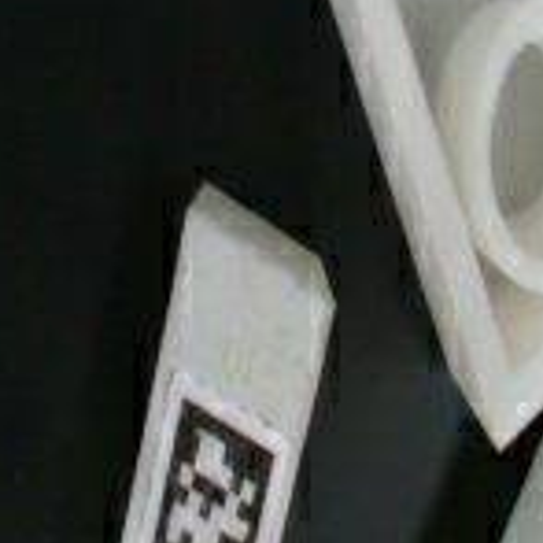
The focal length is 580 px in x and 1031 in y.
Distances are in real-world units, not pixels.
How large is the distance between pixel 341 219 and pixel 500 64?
0.044 metres

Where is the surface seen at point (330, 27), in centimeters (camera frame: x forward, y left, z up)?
(13.7, -1.4, 3.2)

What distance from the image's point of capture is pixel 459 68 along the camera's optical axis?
0.403 ft

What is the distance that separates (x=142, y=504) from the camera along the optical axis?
119mm

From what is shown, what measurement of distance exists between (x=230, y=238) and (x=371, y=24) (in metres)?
0.035

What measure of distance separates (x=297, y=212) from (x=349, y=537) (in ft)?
0.163

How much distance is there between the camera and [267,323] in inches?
4.55

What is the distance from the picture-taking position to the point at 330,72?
0.138 m

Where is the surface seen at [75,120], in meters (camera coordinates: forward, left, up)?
(0.138, 0.045, 0.020)

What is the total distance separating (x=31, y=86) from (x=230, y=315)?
0.059 m

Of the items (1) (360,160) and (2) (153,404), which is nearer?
(2) (153,404)

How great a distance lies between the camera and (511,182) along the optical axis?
0.136 metres

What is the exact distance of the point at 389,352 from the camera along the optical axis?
14.5cm

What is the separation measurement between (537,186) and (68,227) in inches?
4.33

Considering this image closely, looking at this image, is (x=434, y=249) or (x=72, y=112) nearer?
(x=434, y=249)

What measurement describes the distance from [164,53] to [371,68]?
48mm

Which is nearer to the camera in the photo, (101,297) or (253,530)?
(253,530)

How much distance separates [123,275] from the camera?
0.465ft

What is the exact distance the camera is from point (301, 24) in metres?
0.137

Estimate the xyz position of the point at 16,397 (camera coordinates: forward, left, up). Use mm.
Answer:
(144, 62, -17)

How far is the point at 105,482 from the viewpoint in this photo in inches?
5.78
